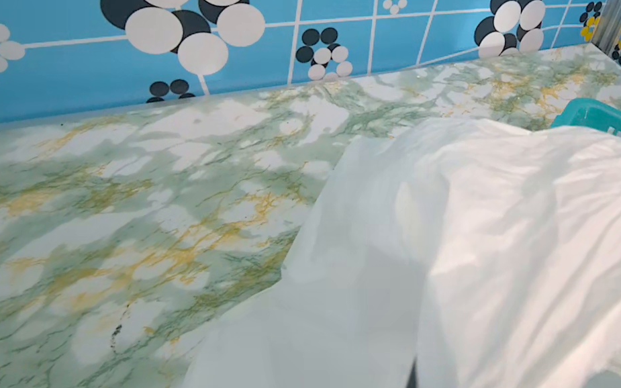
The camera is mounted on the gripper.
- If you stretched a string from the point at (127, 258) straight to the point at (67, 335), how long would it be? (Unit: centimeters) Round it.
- Approximately 6cm.
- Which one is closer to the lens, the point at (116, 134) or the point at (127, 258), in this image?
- The point at (127, 258).
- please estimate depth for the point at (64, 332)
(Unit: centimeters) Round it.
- Approximately 42cm.
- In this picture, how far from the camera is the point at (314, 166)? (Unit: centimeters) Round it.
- Approximately 52cm.
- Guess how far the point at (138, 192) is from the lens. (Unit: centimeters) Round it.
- Approximately 50cm.
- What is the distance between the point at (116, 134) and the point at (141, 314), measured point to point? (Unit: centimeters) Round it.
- Approximately 21cm.
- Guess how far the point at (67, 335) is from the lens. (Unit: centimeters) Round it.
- Approximately 42cm.
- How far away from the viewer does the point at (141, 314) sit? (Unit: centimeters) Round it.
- Approximately 43cm.
